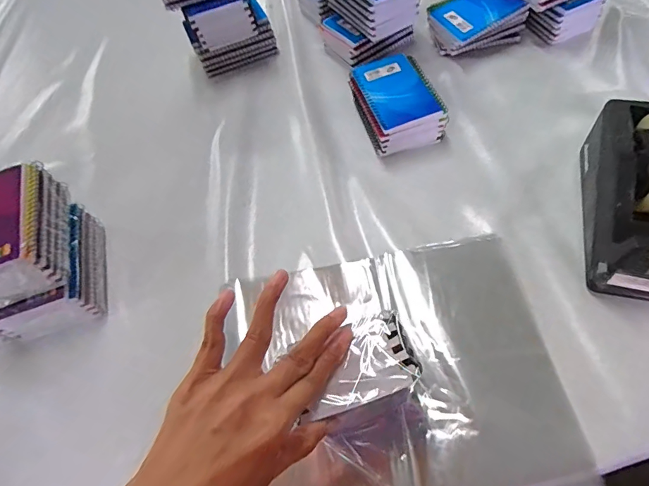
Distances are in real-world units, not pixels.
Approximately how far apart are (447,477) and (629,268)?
0.253 m

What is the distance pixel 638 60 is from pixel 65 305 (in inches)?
33.06

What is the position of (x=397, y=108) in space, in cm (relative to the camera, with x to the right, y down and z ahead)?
(9.8, -17.7, 51.4)

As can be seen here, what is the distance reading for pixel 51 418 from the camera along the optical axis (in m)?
0.477

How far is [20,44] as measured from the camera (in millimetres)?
859

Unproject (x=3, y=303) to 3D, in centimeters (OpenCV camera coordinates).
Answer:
(-32.3, 5.9, 45.1)

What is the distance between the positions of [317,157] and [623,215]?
37.0 centimetres

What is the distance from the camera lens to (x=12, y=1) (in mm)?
934

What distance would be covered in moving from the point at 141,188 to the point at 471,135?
55.8 centimetres

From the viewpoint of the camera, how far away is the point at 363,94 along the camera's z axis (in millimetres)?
541

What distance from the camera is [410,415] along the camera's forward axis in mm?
388

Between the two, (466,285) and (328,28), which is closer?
(466,285)

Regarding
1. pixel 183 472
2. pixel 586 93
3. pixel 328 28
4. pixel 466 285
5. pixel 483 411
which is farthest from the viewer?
pixel 328 28

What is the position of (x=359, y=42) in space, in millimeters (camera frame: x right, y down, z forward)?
(56, -311, 603)

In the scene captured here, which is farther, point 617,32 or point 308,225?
point 617,32

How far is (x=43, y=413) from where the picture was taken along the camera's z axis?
47.9 cm

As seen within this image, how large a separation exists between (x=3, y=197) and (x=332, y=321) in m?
0.404

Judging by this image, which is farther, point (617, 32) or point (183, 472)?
point (617, 32)

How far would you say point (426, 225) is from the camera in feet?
1.552

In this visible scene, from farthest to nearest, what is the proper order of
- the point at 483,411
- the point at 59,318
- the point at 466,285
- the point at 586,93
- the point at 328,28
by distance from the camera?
the point at 328,28
the point at 586,93
the point at 59,318
the point at 466,285
the point at 483,411

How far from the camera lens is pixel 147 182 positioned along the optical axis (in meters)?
0.742

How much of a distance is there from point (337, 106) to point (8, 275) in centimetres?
44.6

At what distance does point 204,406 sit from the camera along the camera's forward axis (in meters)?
0.250
